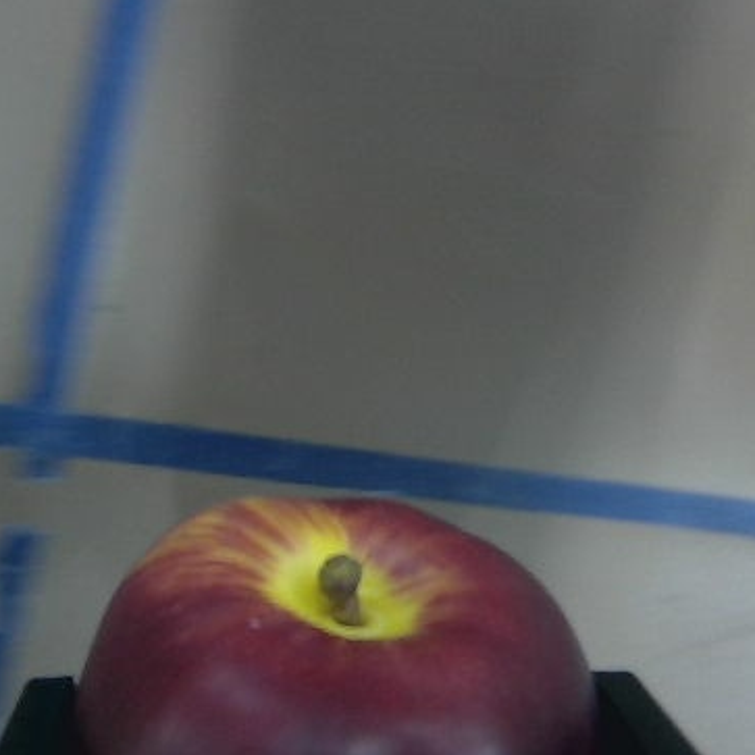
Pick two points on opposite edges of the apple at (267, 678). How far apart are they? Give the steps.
Physical size: about 7.6 cm
Edges: (80, 678), (591, 678)
Size in pixels = 591 - 80 = 511 px
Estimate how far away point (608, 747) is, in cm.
13.8
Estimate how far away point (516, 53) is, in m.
0.210
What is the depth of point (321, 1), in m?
0.197
